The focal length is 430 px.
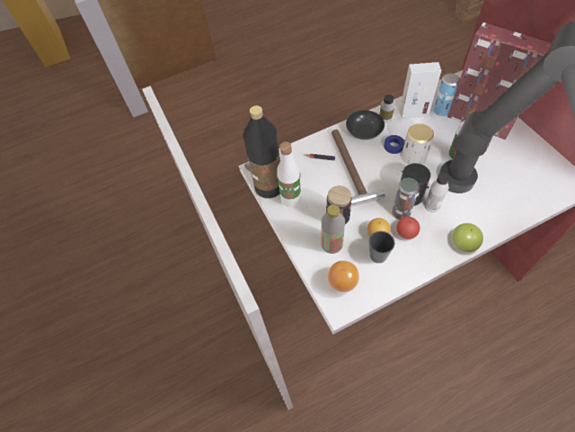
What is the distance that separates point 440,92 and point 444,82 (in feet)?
0.13

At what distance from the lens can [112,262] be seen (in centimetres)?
191.9

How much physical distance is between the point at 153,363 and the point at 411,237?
3.686 feet

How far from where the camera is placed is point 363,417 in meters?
1.52

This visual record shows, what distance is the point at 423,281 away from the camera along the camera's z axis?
1108 mm

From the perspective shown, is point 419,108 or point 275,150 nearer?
point 275,150

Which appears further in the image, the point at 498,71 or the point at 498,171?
the point at 498,171

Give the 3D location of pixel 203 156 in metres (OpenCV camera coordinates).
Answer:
(-0.431, -0.307, 2.215)

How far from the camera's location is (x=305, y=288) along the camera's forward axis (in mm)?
1792

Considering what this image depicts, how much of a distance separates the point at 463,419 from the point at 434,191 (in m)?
0.88

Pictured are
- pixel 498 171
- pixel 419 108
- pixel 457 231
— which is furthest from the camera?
pixel 419 108

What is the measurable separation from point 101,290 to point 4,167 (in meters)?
0.98

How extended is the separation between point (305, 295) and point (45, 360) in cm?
105.9

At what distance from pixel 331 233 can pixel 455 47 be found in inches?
78.45

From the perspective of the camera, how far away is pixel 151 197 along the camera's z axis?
2.10m

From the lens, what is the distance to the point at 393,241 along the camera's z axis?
1.09 meters

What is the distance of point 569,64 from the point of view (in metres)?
0.81

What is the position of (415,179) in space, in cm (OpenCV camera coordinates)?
(34.0, -9.7, 114.5)

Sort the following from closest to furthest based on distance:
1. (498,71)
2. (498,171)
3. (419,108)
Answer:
(498,71), (498,171), (419,108)

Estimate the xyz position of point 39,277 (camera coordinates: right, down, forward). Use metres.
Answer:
(-1.091, 0.271, 1.902)

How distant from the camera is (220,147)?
7.349ft

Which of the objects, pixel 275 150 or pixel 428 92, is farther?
pixel 428 92

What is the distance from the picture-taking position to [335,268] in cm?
106.7
